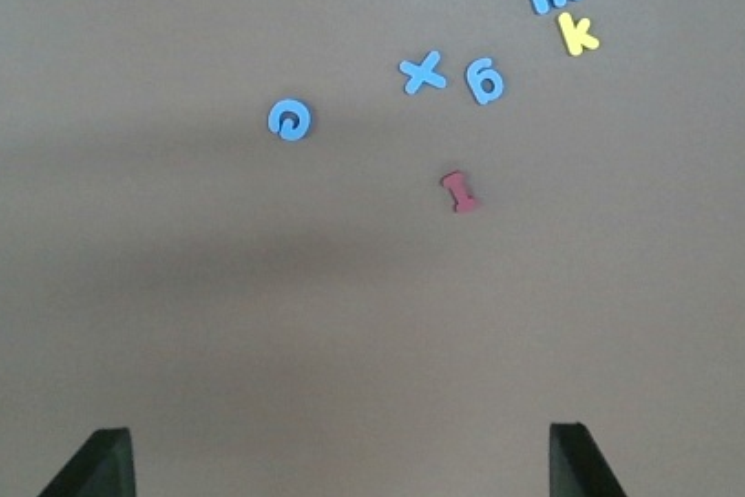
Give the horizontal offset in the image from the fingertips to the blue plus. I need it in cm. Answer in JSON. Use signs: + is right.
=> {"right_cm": 3.7}
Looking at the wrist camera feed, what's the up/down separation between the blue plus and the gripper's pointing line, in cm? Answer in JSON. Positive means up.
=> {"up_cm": 9.5}
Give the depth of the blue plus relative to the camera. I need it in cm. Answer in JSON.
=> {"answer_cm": 54.0}
